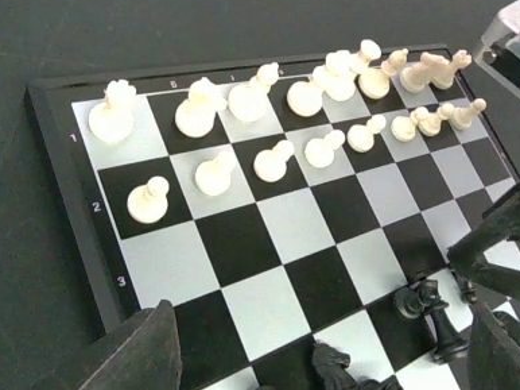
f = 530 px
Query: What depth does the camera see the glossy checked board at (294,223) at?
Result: It's about 25.1 centimetres away.
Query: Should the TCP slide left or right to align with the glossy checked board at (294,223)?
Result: The glossy checked board at (294,223)? left.
